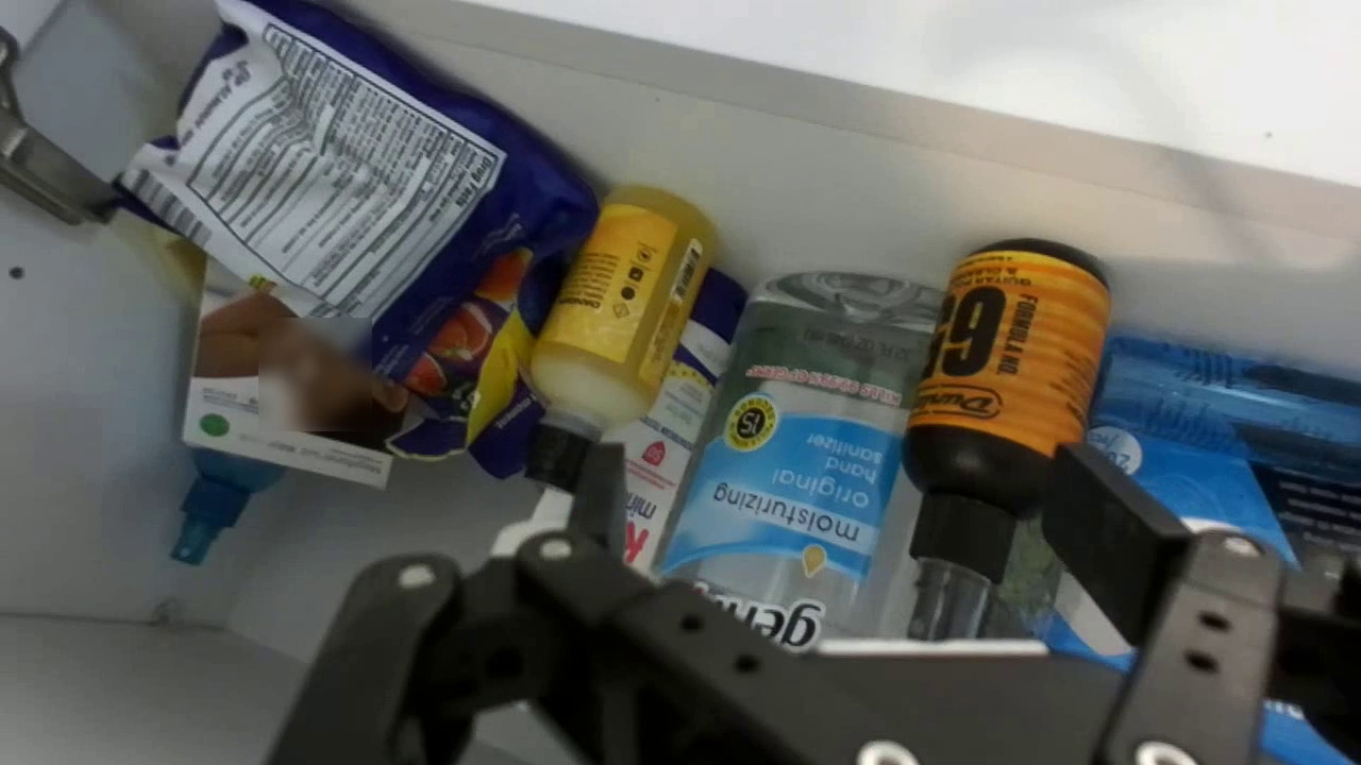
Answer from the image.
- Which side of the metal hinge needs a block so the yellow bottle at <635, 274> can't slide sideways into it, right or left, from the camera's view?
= right
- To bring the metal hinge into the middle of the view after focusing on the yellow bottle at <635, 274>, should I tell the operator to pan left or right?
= left
